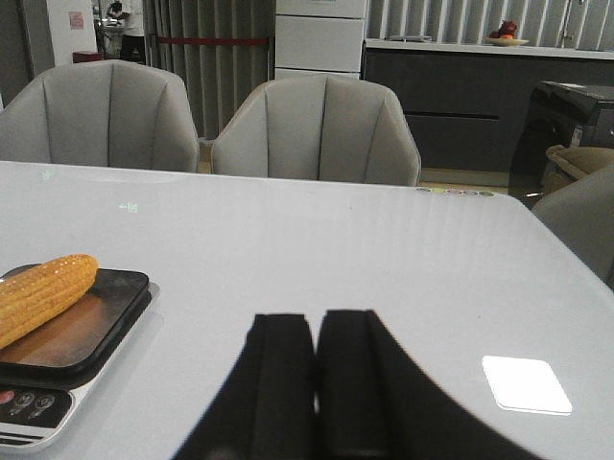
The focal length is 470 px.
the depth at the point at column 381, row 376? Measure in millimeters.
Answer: 89mm
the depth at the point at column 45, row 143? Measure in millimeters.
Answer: 1140mm
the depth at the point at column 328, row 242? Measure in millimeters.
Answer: 633mm
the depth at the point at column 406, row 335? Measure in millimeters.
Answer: 449mm
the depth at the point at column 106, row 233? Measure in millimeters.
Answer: 633mm
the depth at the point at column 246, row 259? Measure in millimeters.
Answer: 581mm
